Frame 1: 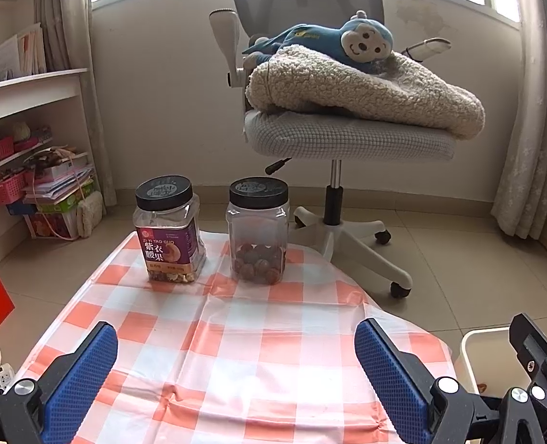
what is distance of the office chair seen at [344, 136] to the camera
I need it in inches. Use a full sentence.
The z-distance from the camera to the office chair seen at [344, 136] is 19.4 inches.
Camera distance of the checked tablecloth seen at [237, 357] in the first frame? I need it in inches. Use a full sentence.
The checked tablecloth seen at [237, 357] in the first frame appears at a camera distance of 14.1 inches.
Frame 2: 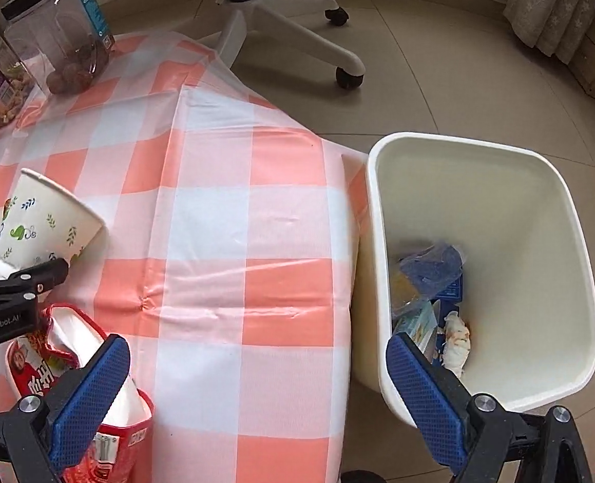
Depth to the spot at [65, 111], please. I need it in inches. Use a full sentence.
The distance from the camera to the spot at [65, 111] is 10.7 inches.
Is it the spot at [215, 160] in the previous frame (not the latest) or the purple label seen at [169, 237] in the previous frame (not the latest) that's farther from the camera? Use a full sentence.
Of the spot at [215, 160] in the previous frame (not the latest) and the purple label seen at [169, 237] in the previous frame (not the latest), the more remote from the camera is the spot at [215, 160] in the previous frame (not the latest).
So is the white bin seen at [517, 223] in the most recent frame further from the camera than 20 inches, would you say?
No
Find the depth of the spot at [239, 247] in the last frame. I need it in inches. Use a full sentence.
The spot at [239, 247] in the last frame lies at roughly 8.2 inches from the camera.
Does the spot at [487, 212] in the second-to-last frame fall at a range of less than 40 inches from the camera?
No
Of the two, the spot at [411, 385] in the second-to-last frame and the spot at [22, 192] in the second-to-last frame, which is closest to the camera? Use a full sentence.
Of the spot at [411, 385] in the second-to-last frame and the spot at [22, 192] in the second-to-last frame, nearest the camera position is the spot at [411, 385] in the second-to-last frame.
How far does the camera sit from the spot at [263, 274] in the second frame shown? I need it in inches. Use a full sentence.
The estimated depth of the spot at [263, 274] in the second frame shown from the camera is 7.9 inches.
